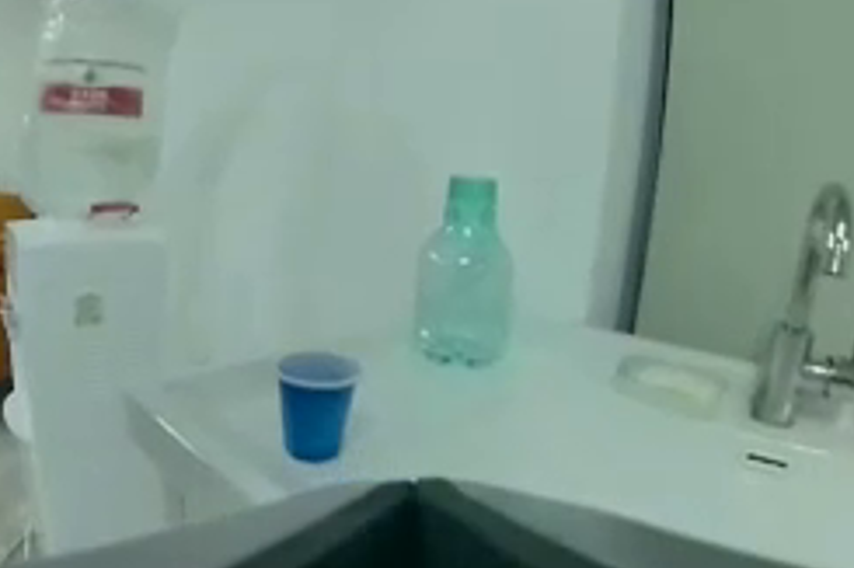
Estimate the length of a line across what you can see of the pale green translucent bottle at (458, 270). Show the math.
Actual size ≈ 11.5 cm
Edges: (419, 267), (509, 274)
Apparent size = √((509 - 419)² + (274 - 267)²) = 90 px
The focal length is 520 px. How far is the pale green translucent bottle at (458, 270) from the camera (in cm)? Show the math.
Distance = focal length × actual size / apparent size = 520 × 11.5 / 90 = 66.4 cm
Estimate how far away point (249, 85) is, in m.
1.257
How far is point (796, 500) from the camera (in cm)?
35.6
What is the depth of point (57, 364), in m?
0.841
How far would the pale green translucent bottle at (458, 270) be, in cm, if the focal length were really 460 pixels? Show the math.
Distance = focal length × actual size / apparent size = 460 × 11.5 / 90 = 58.8 cm
